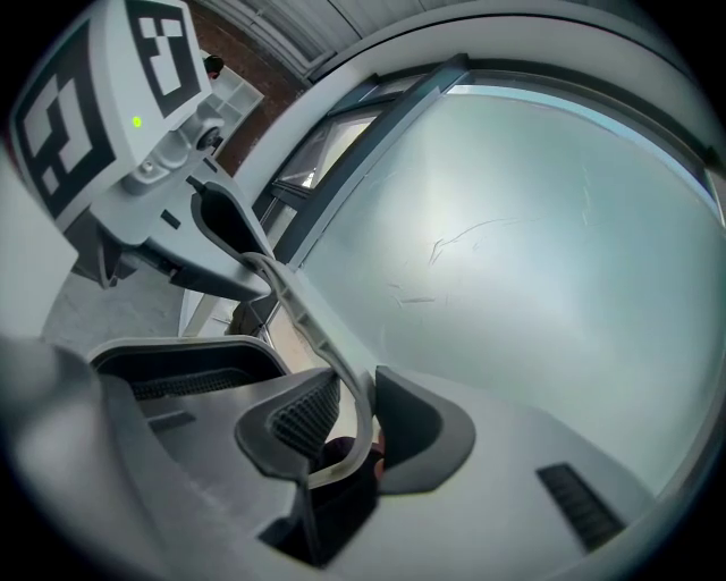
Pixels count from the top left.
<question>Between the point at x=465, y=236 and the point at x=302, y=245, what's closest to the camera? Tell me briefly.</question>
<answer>Looks like the point at x=465, y=236.</answer>
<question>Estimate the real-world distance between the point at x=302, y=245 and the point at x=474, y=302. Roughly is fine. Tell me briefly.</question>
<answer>Around 671 mm.</answer>
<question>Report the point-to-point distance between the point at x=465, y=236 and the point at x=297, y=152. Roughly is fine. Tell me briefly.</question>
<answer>About 1462 mm apart.</answer>
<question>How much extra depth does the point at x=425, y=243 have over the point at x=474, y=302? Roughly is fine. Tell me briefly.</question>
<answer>107 mm.</answer>
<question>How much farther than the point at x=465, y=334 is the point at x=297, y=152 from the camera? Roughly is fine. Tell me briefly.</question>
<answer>By about 825 mm.</answer>
